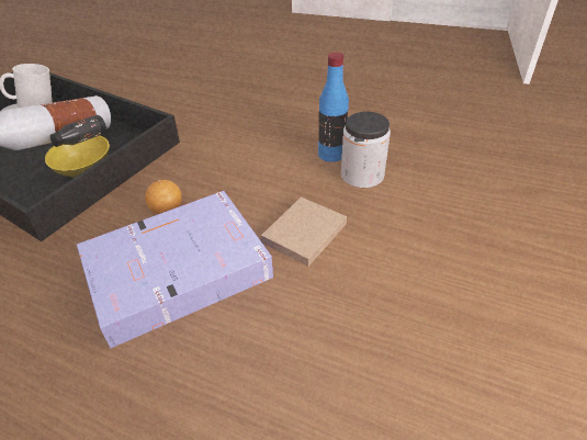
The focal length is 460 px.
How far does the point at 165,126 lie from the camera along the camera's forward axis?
104.9 centimetres

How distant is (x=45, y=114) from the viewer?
981 millimetres

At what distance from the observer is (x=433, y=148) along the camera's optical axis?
1065 mm

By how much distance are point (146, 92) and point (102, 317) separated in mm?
831

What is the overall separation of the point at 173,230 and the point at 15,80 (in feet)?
2.32

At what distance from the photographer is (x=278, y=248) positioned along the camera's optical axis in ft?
2.74

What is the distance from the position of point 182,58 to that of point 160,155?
0.55m

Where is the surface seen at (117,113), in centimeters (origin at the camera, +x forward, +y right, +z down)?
(117.1, -45.7, -27.7)

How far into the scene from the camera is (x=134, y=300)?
69.6 cm

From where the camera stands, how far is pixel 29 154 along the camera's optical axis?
3.570 ft

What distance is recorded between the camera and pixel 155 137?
1035 mm

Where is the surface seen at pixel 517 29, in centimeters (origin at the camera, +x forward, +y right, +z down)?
(140.2, 64.4, -55.3)

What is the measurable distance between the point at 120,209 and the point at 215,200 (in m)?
0.23

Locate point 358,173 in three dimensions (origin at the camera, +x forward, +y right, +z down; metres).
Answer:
(0.940, 0.128, -0.092)

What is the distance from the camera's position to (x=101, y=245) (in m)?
0.78

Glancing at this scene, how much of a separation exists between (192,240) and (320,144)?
387 millimetres

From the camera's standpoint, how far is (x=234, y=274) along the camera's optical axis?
2.429 feet
